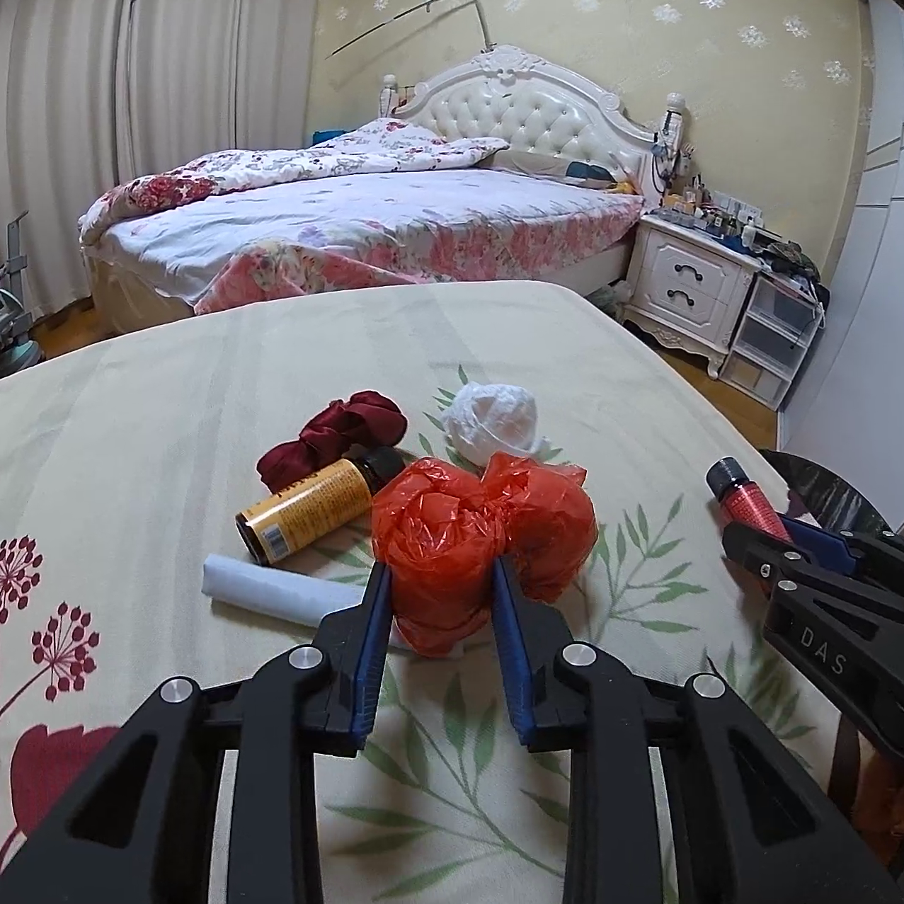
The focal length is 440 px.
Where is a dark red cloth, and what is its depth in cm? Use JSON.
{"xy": [336, 442], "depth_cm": 17.7}
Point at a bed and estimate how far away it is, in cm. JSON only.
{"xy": [364, 219], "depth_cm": 61.4}
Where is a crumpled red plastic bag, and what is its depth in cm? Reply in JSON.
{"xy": [485, 516], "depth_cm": 11.6}
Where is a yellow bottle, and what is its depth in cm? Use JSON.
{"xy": [315, 512], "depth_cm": 15.3}
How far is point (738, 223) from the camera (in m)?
1.35
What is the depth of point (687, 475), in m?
0.21
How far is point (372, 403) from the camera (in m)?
0.19
